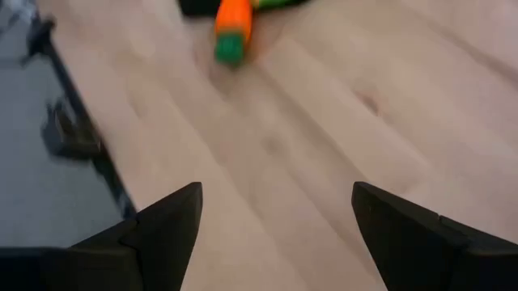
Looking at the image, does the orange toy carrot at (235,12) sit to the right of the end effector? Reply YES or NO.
NO

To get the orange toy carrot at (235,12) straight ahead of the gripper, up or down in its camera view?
up

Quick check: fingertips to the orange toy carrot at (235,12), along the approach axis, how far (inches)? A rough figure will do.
8

